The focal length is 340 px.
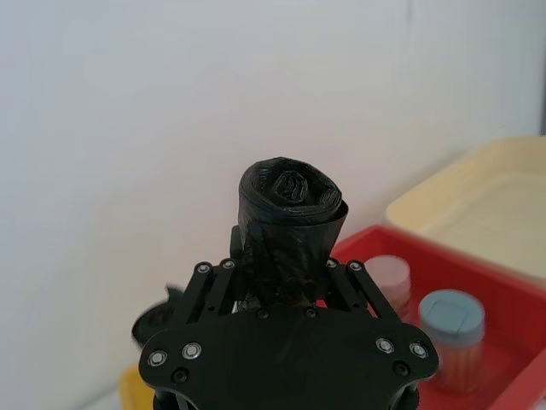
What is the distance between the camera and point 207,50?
378 mm

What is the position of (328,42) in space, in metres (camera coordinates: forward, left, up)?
(0.451, -0.074, 0.224)

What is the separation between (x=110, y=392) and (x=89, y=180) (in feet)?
0.871

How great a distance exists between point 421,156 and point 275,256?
0.536m

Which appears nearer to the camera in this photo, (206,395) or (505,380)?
(206,395)

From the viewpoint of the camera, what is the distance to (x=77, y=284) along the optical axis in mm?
371

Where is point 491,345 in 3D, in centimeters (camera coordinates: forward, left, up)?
(33.5, -22.0, -13.8)

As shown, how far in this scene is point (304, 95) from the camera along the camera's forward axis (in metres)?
0.453

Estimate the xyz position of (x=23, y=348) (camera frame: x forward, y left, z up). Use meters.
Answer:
(0.361, 0.271, -0.152)

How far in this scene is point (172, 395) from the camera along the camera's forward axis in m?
0.095

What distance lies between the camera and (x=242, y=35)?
0.393 meters

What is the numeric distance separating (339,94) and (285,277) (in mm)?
395

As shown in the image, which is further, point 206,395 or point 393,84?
point 393,84

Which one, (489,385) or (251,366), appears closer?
(251,366)

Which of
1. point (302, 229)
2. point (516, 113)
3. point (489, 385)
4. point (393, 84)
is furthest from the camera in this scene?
point (516, 113)

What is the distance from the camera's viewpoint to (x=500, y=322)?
336 millimetres

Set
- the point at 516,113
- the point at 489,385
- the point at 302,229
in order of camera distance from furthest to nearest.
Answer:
the point at 516,113 → the point at 489,385 → the point at 302,229

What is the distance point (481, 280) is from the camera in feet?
1.111

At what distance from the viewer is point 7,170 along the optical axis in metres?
0.316

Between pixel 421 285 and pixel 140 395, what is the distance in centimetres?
33.8

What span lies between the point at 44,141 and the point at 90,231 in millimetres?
102

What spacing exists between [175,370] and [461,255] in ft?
1.159

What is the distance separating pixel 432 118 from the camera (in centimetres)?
58.8
